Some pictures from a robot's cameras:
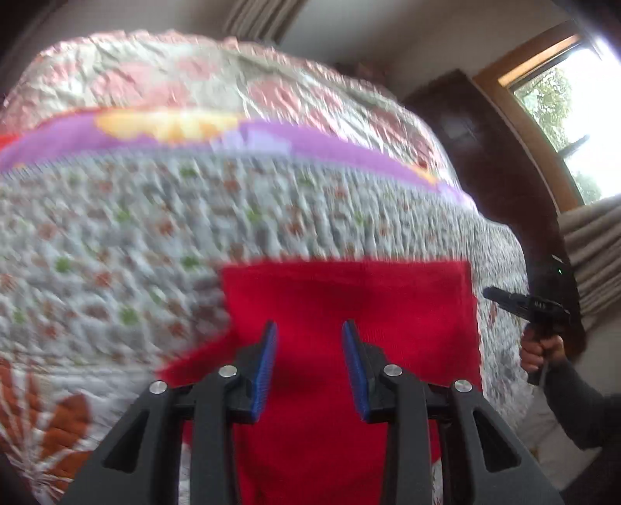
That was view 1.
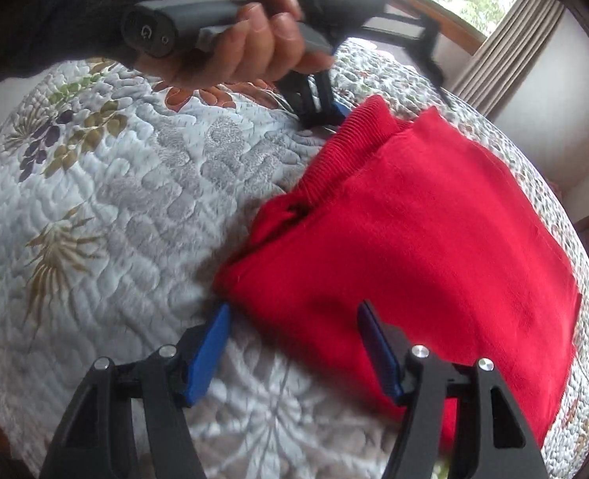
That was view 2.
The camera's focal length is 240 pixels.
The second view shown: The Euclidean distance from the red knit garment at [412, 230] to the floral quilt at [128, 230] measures 17 centimeters.
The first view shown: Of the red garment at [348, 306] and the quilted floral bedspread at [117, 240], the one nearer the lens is the quilted floral bedspread.
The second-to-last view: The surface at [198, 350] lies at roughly 13 centimeters from the camera.
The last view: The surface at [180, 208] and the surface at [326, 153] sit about 10 centimeters from each other.
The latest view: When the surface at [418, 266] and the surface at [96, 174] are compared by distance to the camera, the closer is the surface at [418, 266].
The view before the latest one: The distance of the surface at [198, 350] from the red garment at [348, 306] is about 12 centimeters.
